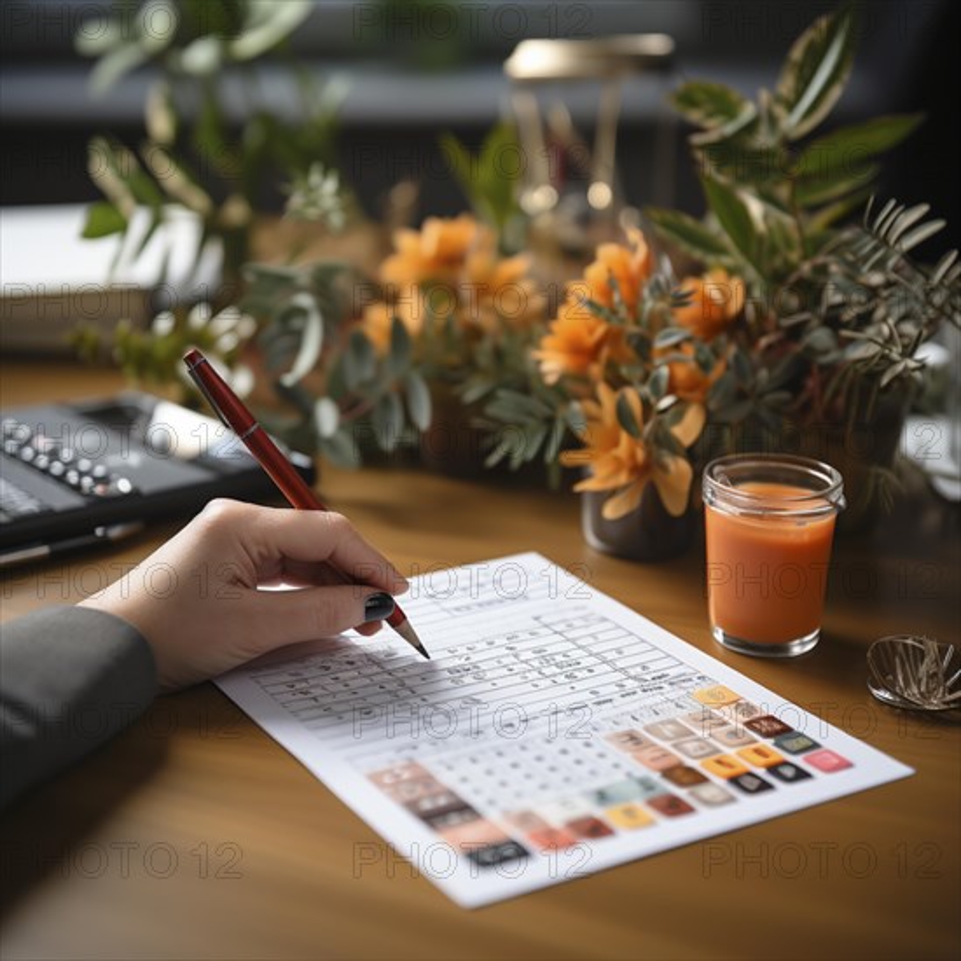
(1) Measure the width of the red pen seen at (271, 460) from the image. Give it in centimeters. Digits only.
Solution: 1.0
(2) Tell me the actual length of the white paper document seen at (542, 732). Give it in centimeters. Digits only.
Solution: 26.1
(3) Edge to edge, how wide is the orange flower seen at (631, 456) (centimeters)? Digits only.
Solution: 6.3
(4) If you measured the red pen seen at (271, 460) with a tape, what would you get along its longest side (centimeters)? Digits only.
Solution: 16.3
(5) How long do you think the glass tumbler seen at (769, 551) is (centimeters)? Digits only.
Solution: 8.2
